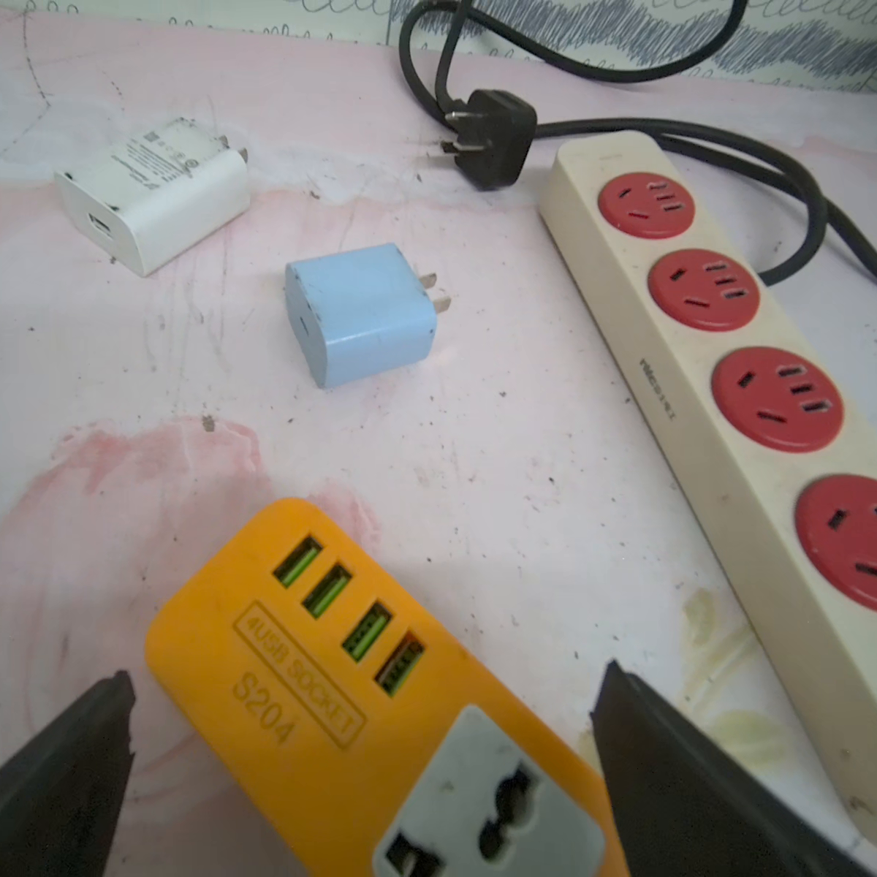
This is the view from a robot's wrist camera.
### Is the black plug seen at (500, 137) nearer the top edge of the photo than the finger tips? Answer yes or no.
Yes

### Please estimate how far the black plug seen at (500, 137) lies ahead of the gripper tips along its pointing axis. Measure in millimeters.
193 mm

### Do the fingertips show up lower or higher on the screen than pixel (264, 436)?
Lower

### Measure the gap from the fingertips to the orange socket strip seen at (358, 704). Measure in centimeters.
0.2 cm

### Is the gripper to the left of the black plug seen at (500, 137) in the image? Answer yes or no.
Yes

